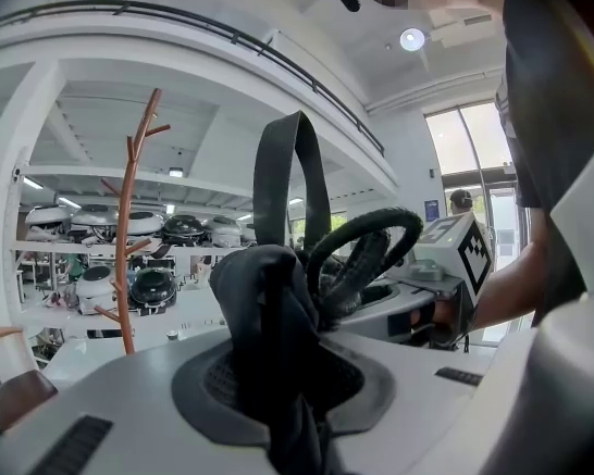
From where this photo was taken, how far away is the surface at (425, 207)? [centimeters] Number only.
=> 331.6
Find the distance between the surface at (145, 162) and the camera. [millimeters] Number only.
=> 1955
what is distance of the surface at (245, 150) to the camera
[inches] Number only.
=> 90.7
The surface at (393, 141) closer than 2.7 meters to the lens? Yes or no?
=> No
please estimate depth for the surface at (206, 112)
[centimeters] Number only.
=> 145.8
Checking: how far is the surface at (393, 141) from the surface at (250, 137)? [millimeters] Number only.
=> 3668
